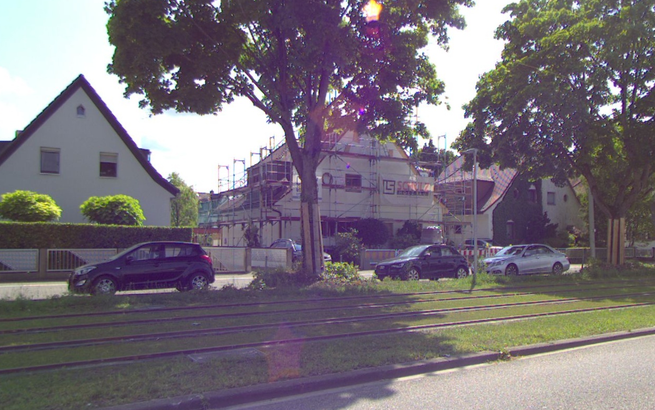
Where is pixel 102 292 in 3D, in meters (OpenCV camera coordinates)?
(-5.18, 1.95, 11.88)

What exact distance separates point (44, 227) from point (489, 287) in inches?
645

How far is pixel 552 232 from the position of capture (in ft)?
131

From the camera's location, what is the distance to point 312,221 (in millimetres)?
16550

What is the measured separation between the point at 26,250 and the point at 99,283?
8049mm

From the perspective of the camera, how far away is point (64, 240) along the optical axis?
20.2 meters

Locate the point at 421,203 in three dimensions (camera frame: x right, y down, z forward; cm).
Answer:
(673, -9, 3677)

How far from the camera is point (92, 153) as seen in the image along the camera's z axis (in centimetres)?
2604

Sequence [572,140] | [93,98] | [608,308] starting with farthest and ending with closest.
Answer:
1. [93,98]
2. [572,140]
3. [608,308]

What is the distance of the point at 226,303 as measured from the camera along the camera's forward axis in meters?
11.5

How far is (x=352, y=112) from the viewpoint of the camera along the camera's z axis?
18499 mm

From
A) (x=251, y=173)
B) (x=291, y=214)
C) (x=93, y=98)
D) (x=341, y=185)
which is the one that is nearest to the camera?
(x=93, y=98)

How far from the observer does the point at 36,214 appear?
2066 centimetres

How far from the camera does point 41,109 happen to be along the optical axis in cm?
2488

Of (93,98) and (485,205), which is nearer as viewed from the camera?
(93,98)

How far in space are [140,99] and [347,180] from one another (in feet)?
59.9

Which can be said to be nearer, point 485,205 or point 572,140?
point 572,140

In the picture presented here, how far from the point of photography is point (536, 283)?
1622cm

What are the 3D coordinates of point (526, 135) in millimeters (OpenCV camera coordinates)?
(10871, -3649, 28093)

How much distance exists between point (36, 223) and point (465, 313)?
1685 centimetres

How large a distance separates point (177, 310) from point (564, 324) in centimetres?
718

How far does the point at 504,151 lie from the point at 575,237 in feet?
61.8
